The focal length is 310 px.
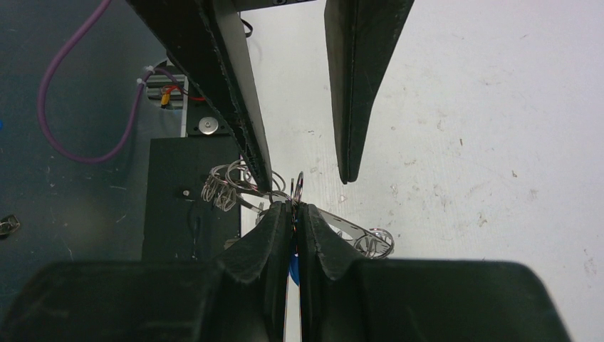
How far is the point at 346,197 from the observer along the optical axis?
0.45 meters

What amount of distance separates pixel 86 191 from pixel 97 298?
0.50 m

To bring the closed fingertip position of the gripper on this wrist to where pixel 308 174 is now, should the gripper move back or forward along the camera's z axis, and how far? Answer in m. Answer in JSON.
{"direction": "forward", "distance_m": 0.311}

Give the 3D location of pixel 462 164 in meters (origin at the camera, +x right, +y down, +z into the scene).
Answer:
(0.251, -0.010, 0.475)

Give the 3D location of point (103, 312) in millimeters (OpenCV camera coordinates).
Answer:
(-20, 14, 30)

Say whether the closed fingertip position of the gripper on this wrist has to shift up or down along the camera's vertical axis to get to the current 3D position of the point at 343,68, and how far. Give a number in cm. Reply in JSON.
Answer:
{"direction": "up", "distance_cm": 5.1}

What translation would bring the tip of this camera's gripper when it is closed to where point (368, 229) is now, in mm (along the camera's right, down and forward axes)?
(101, 65, 289)

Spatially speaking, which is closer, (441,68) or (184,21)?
(184,21)

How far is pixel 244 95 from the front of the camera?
101mm

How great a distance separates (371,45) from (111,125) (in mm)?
491

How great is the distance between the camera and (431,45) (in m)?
0.54

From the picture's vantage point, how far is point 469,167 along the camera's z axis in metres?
0.47

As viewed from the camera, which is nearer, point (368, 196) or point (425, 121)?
point (368, 196)

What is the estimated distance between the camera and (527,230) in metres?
0.45

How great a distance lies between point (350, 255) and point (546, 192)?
529 mm

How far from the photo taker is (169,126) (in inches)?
18.58

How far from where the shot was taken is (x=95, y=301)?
0.03m

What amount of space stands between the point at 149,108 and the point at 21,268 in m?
0.28

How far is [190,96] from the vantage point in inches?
18.87

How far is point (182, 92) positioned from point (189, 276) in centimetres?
49.8

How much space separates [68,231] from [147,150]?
0.500ft

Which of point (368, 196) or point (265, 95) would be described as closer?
point (368, 196)

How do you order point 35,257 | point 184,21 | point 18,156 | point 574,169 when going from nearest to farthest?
point 184,21 < point 35,257 < point 18,156 < point 574,169

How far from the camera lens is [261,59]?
51.7cm

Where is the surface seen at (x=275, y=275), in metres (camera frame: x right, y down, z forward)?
(-0.007, 0.030, 0.089)

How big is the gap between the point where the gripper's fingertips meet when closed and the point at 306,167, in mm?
315

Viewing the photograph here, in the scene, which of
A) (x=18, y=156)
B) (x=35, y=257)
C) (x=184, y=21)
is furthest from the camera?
(x=18, y=156)
